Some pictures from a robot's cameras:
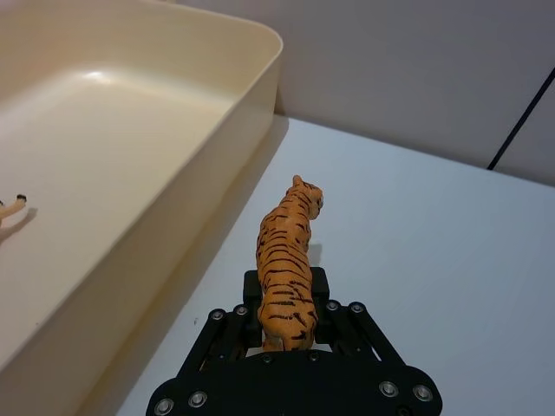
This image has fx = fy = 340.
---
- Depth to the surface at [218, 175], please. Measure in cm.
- Looks like 22.2 cm.
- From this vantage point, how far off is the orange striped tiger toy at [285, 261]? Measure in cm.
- The depth is 15.4 cm.
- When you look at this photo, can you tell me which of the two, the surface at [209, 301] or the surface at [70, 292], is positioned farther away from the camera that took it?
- The surface at [209, 301] is farther.
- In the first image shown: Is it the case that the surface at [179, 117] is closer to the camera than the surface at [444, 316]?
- Nope.
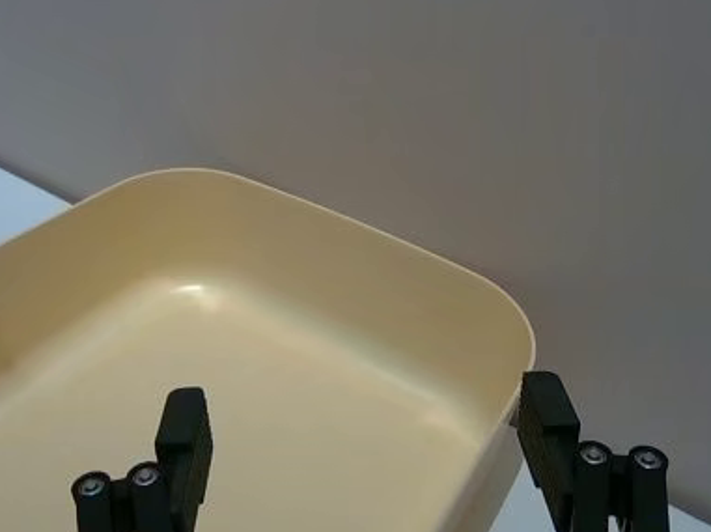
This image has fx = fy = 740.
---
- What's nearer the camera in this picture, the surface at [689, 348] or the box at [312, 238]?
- It's the surface at [689, 348].
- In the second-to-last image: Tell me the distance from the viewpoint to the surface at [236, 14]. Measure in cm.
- Depth: 29.3 cm.
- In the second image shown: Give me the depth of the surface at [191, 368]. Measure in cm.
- About 39.9 cm from the camera.
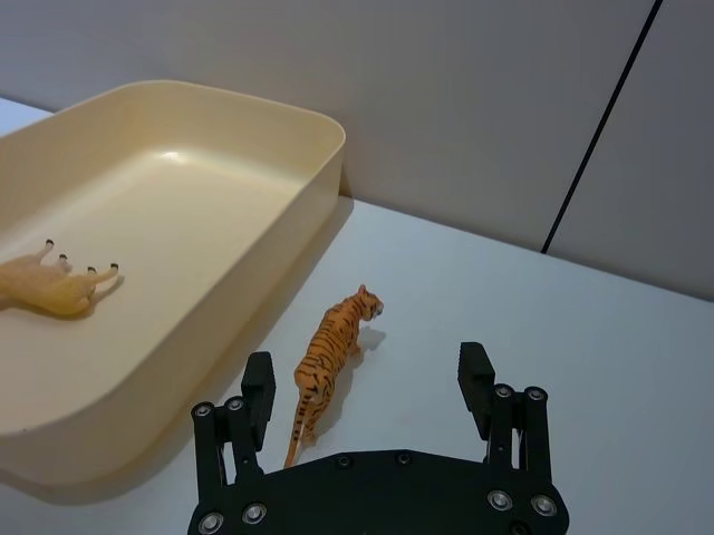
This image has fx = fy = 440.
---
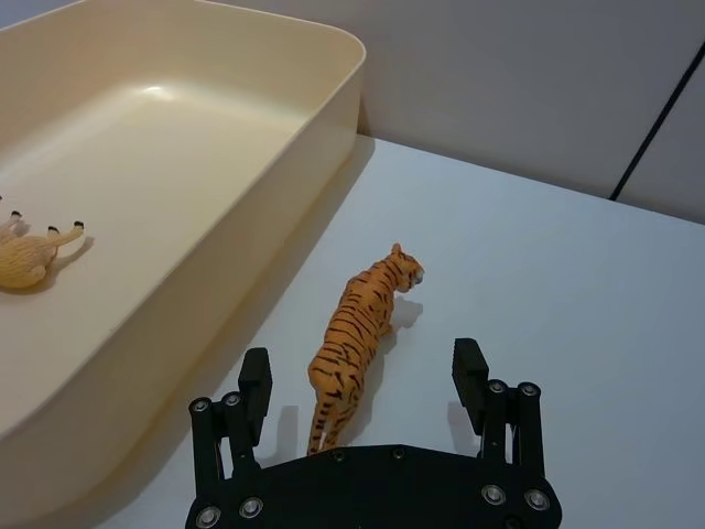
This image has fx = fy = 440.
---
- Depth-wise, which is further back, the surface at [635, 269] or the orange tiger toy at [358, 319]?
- The surface at [635, 269] is further away.
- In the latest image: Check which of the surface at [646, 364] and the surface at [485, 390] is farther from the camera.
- That would be the surface at [646, 364].
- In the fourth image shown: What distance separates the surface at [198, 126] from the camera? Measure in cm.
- 37.3 cm from the camera.
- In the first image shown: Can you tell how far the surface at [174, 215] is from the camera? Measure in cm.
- 18.0 cm from the camera.
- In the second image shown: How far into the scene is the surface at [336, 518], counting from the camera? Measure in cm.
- Looks like 33.7 cm.
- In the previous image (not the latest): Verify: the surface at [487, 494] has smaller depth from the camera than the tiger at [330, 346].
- Yep.
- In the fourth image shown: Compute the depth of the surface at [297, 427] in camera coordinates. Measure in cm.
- 21.3 cm from the camera.
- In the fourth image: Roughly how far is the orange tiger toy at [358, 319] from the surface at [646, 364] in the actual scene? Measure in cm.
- ~17.0 cm
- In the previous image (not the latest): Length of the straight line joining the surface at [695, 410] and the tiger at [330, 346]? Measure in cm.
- Straight line: 25.9 cm.
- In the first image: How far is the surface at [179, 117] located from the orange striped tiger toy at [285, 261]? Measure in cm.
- Just about 22.7 cm.
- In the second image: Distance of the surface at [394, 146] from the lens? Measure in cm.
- About 34.3 cm from the camera.
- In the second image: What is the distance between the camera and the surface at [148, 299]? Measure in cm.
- Estimated at 43.1 cm.
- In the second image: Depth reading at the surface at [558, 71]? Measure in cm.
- The depth is 27.9 cm.
